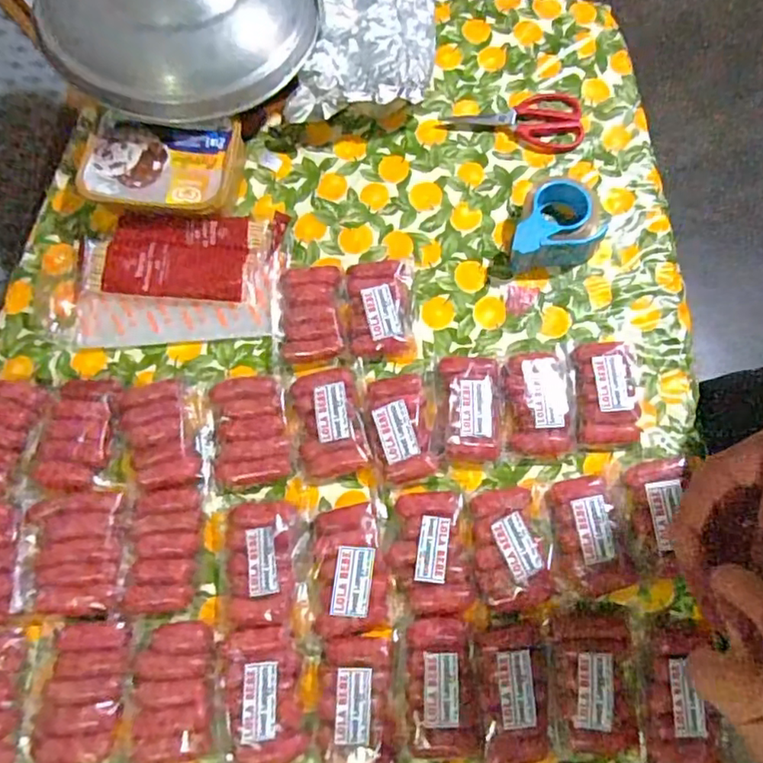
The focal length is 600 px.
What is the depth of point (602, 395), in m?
0.75
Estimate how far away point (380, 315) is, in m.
0.78
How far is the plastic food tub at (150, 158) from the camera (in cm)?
82.6
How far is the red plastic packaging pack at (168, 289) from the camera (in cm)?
80.2
